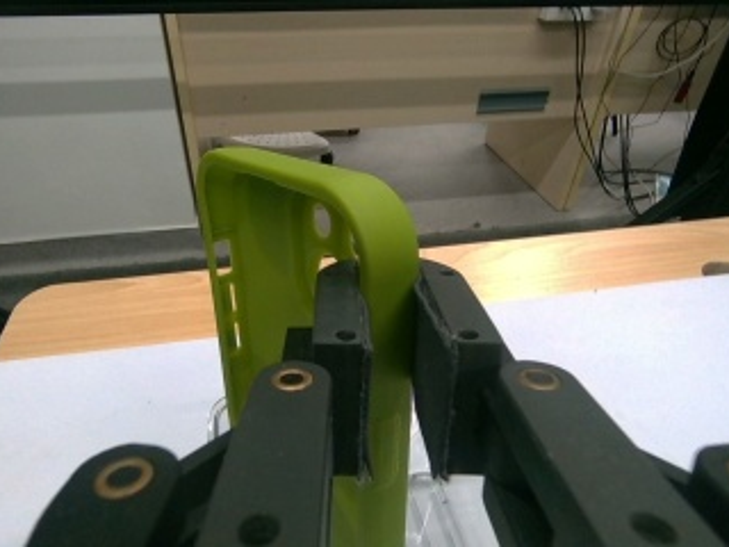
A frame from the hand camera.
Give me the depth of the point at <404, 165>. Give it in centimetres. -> 195 centimetres
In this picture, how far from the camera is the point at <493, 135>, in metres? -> 2.04 metres
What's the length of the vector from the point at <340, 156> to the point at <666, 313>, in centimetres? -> 174 centimetres
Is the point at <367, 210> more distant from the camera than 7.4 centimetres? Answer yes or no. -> Yes
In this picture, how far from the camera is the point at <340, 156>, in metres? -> 1.98 metres
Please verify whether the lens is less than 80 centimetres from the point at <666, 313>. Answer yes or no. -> Yes
